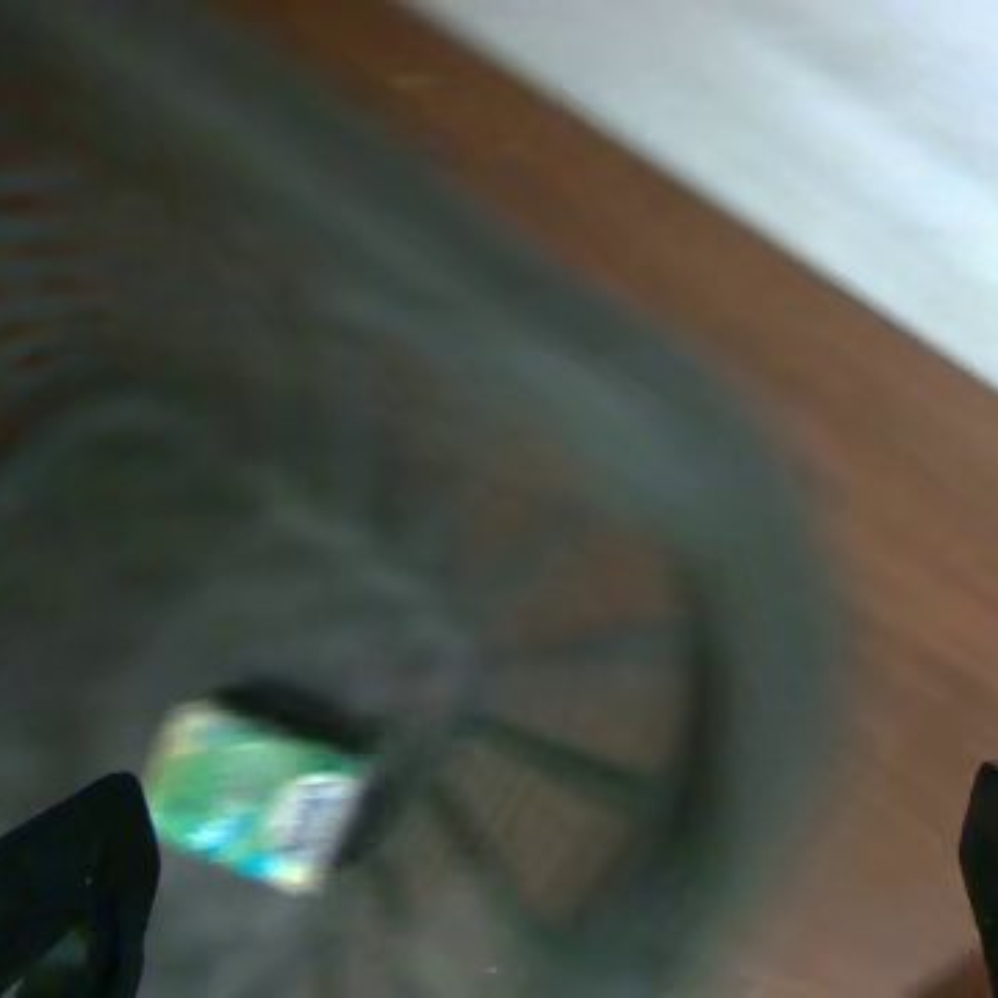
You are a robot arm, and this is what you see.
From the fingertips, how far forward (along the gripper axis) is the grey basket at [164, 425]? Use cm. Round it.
30 centimetres

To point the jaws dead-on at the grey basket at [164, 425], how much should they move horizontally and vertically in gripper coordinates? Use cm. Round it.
left 18 centimetres and down 7 centimetres

